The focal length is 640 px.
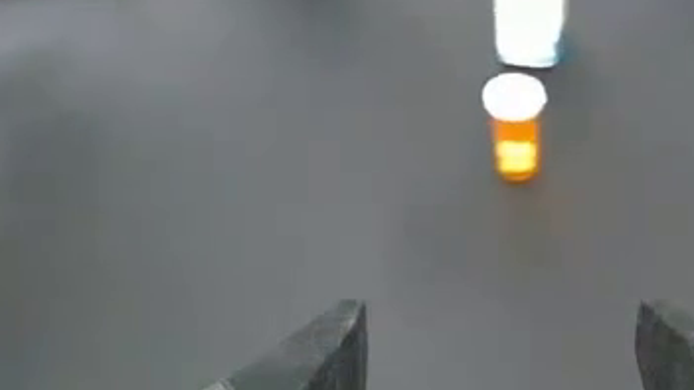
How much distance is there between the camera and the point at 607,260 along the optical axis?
31.9cm

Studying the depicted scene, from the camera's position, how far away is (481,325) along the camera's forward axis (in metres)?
0.32

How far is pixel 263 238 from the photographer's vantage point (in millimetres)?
382

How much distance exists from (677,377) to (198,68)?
44.3cm

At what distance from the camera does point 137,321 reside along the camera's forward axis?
37.1 centimetres

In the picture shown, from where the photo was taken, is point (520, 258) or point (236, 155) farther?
point (236, 155)

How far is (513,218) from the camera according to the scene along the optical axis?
0.35m

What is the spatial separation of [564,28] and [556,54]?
35 millimetres

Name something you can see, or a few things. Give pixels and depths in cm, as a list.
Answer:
- orange bottle (517, 123): 31.6 cm

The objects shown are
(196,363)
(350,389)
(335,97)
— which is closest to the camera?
(350,389)

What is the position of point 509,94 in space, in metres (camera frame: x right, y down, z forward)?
(0.083, -0.051, 0.320)

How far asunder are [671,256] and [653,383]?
0.827 feet

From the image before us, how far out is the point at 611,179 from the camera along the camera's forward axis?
34.6 cm

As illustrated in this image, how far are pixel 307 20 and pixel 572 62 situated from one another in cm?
19.7

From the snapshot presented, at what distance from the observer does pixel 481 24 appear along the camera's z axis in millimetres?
440

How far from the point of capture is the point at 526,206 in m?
0.35

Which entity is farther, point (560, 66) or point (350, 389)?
point (560, 66)

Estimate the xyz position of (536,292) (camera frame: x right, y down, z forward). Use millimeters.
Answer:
(98, 50, 319)
